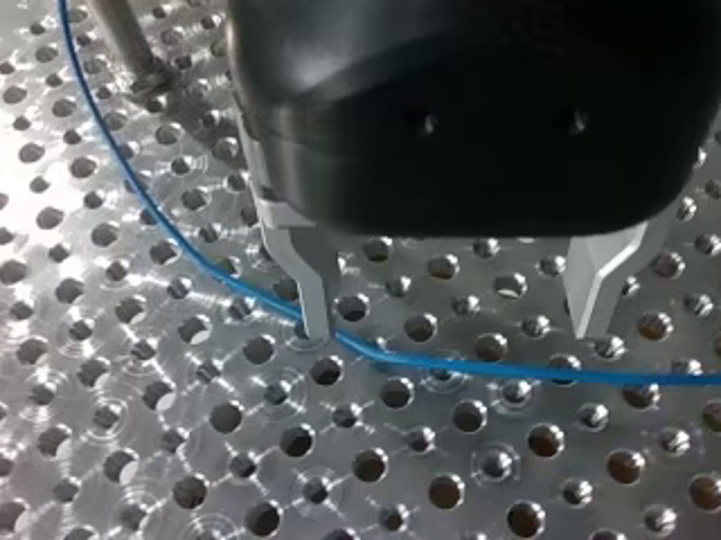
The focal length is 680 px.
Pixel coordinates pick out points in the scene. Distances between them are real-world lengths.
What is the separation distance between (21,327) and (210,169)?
7.2 centimetres

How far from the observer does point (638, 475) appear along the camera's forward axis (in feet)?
0.539

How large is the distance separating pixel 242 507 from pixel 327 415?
3.1 cm

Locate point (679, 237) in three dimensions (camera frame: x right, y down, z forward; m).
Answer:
(0.093, -0.010, 0.194)

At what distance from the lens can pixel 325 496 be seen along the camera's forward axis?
0.172 meters

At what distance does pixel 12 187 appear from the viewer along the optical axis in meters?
0.227

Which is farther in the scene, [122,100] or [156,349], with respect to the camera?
[122,100]

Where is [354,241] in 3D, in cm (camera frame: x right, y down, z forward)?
(-0.2, -0.8, 20.4)

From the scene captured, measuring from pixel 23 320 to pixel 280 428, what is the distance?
8.3 cm

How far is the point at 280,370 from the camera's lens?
187 millimetres

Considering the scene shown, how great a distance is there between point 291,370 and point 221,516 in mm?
41

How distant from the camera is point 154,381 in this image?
190 mm

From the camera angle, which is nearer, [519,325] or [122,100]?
[519,325]

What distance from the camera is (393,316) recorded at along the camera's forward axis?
7.54 inches

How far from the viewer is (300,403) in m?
0.182

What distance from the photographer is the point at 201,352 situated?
0.192 m

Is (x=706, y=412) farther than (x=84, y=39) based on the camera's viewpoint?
No
